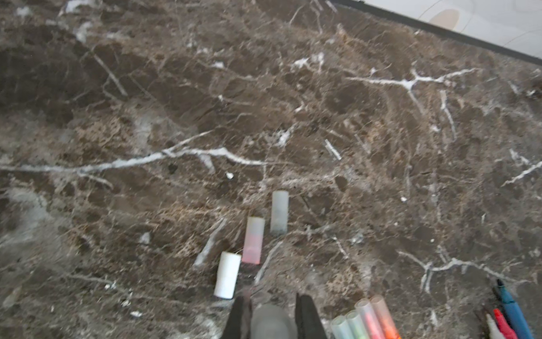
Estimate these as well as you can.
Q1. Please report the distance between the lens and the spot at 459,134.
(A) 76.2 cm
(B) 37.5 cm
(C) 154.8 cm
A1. B

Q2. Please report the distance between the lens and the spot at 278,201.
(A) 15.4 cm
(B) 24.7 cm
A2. B

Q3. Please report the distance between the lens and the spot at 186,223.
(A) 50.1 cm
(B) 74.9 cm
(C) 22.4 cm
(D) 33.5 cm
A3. C

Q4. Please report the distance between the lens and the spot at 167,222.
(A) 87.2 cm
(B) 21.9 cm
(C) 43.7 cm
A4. B

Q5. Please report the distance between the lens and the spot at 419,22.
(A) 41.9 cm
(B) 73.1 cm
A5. A

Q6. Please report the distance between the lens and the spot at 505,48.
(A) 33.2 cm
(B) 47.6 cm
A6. B

